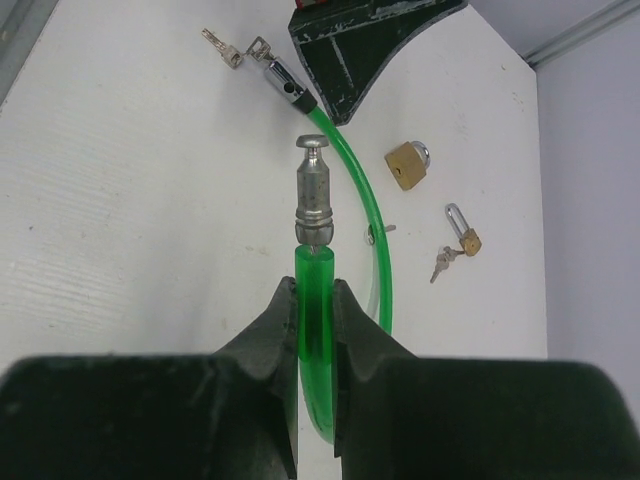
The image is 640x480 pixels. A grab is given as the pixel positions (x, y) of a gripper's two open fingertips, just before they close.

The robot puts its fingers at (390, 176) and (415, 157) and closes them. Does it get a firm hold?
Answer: Yes

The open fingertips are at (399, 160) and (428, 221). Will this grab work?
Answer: No

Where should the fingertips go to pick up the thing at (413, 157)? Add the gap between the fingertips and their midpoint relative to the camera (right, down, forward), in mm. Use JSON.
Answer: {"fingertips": [[390, 135], [417, 198]], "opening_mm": 83, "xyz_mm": [100, -91, 468]}

